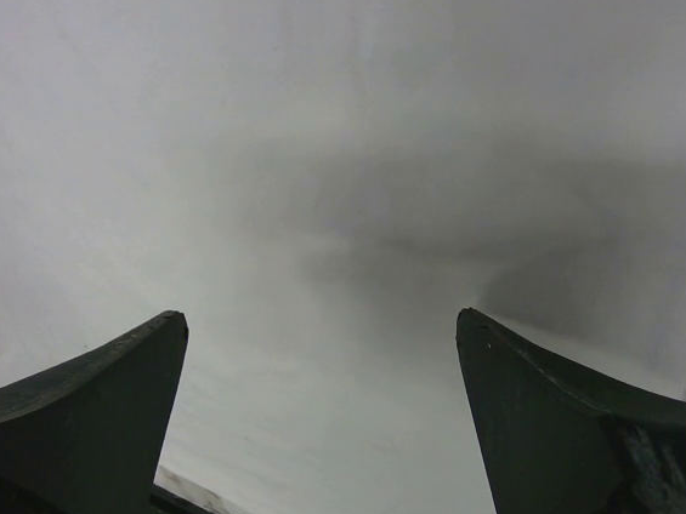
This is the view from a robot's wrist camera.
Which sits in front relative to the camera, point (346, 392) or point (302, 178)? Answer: point (302, 178)
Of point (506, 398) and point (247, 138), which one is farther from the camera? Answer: point (247, 138)
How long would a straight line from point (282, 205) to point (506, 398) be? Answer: approx. 4.3 inches
